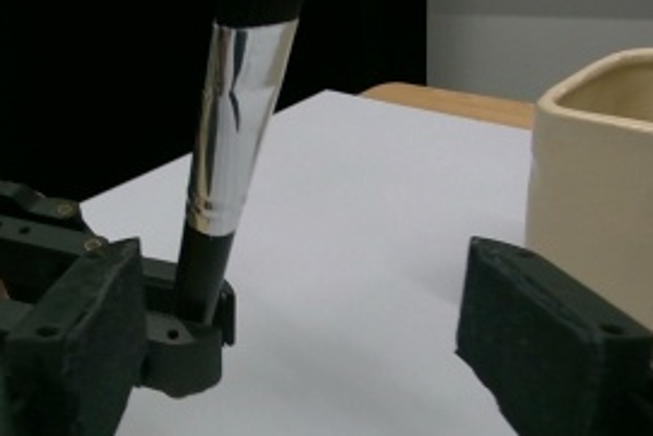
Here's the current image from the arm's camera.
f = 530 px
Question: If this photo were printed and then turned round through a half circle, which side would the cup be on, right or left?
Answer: Left

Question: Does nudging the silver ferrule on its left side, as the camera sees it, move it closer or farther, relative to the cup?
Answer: Closer

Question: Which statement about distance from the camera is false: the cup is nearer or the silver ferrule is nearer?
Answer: The cup is nearer

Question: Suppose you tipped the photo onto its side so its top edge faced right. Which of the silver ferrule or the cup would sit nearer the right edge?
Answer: The silver ferrule

